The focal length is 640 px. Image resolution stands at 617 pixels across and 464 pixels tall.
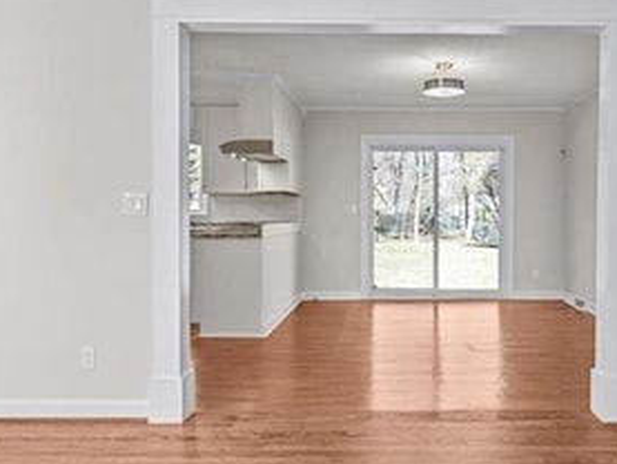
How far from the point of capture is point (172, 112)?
11.5 ft

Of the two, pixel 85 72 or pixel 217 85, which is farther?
pixel 217 85

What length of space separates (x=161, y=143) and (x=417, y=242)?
17.4ft

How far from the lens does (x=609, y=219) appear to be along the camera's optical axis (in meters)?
3.29

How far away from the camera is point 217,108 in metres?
7.72

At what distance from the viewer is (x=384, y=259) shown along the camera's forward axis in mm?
8386

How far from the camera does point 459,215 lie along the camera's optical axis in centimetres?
821

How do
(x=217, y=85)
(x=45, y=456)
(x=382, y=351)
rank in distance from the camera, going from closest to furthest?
(x=45, y=456)
(x=382, y=351)
(x=217, y=85)

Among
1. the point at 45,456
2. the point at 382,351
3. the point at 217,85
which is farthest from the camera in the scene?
the point at 217,85

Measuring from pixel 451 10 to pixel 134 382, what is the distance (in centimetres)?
259

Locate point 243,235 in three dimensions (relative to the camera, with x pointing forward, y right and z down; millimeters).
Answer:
(6009, -551, 29)

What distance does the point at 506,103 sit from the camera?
302 inches

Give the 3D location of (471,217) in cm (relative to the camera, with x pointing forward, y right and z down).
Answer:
(820, 215, -19)

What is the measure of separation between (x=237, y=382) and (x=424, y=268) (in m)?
4.47

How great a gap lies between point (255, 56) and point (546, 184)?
4240 mm

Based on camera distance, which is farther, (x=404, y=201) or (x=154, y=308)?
(x=404, y=201)

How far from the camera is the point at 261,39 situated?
5285mm

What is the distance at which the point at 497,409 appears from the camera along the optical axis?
3516 mm

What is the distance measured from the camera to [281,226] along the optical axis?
697cm

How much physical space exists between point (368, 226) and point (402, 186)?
0.69m

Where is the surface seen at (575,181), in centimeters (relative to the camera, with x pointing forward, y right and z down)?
(750, 329, -61)

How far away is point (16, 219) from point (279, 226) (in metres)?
3.46

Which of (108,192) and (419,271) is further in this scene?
(419,271)
